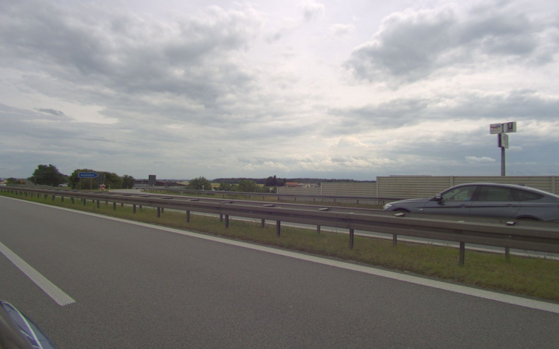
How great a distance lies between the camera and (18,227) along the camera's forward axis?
9.88m

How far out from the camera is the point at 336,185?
2579 cm

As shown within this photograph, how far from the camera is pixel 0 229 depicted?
9428 mm

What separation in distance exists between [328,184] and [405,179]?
6.41 metres

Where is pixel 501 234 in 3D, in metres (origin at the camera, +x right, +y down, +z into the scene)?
(3.20, 0.84, 4.53)

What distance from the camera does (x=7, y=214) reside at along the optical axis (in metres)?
13.8

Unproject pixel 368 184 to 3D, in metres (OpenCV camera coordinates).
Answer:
(6.88, 0.77, 24.09)

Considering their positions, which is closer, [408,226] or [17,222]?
[408,226]

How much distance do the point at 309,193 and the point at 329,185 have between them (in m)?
2.25

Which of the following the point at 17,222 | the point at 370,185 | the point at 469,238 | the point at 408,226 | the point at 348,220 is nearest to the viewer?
the point at 469,238

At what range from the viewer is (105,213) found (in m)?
13.5

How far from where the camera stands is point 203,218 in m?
11.8

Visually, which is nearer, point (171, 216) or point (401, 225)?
point (401, 225)

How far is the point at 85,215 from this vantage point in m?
13.0

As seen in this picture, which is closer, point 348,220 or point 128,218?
point 348,220

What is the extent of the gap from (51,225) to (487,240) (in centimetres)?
1204

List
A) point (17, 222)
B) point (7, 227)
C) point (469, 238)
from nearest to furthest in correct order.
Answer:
point (469, 238) < point (7, 227) < point (17, 222)

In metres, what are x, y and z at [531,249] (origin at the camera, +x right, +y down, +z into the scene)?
(3.41, 0.99, 4.25)

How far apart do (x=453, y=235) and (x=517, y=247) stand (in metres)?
0.79

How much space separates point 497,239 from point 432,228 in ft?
2.86

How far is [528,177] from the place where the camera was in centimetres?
1785

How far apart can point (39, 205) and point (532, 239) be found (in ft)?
74.7

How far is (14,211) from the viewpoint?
600 inches
